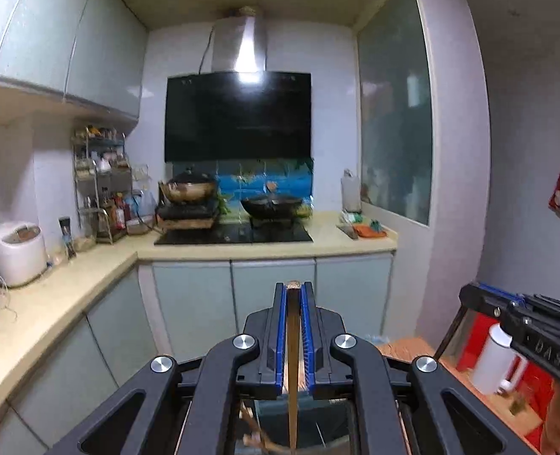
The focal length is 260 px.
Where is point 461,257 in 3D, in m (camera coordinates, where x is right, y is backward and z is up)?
(0.749, -0.887, -0.123)

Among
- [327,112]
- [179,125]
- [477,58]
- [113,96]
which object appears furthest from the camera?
[327,112]

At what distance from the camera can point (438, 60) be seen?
2.284 ft

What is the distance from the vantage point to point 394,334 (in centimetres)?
112.3

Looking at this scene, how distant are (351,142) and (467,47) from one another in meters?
0.968

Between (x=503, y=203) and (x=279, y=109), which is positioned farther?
(x=503, y=203)

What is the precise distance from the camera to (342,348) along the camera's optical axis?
0.242ft

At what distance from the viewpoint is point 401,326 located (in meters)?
1.065

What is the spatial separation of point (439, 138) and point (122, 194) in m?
1.636

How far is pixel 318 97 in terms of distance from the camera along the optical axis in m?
1.485

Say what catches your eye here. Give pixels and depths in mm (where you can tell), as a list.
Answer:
- wooden chopstick [292,370]
- hood [237,115]: 1358 mm
- cooktop [233,234]: 1263 mm
- dark holder [303,421]: 278 mm

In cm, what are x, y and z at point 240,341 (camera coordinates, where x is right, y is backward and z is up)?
(-1.3, -7.8, -3.7)

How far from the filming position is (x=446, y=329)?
0.972 m

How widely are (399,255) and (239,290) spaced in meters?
0.742

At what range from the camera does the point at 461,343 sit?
99.6 centimetres

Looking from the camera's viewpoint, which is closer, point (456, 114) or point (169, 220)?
point (456, 114)

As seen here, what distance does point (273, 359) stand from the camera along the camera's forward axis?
7.4 cm

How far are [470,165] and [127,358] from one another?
1570mm
